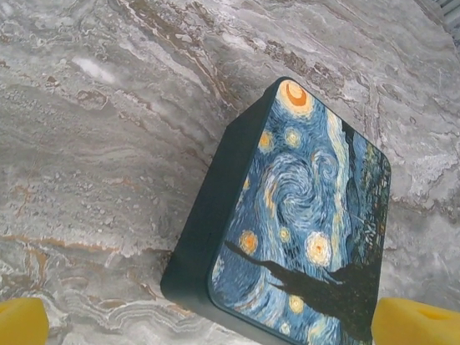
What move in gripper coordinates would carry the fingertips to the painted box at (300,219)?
Right 5.9 cm, then down 3.4 cm, then forward 11.4 cm.
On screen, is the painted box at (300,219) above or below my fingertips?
Above.
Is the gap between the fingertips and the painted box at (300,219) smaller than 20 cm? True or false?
True.
